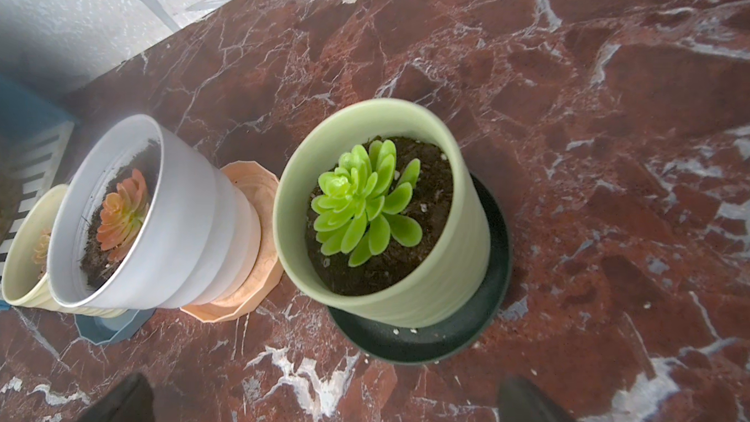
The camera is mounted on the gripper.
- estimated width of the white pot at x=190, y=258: 149 millimeters.
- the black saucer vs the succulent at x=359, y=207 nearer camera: The succulent.
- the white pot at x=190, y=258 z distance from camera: 249 millimeters.
